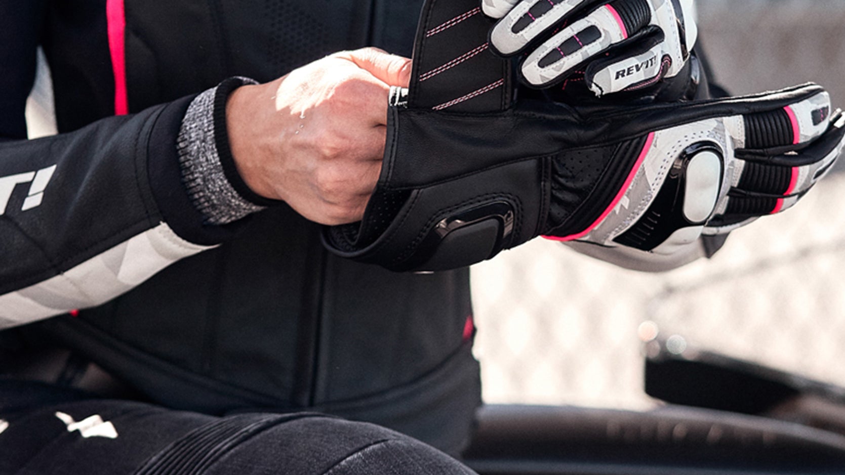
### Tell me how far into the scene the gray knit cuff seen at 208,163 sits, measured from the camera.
82.6 cm

